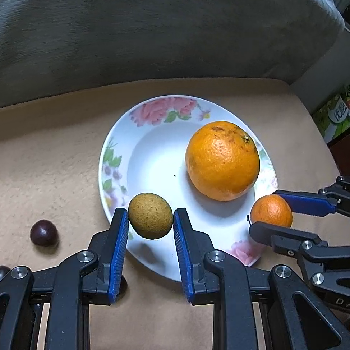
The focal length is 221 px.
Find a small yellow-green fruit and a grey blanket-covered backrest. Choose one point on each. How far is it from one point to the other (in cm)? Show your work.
Small yellow-green fruit: pixel (150, 215), depth ≈ 11.2 cm
Grey blanket-covered backrest: pixel (83, 8), depth ≈ 12.5 cm
Difference across the image ≈ 14.3 cm
Depth difference = 12.5 − 11.2 = 1.3 cm
Straight-line distance = √(difference across the image² + depth difference²) = √(14.3² + 1.3²) = 14.4 cm
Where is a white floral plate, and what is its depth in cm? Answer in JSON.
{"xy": [151, 148], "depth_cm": 20.8}
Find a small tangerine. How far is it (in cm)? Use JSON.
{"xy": [270, 211], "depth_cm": 14.3}
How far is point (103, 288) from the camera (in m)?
0.07
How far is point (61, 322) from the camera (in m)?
0.04
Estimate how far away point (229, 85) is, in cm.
28.0
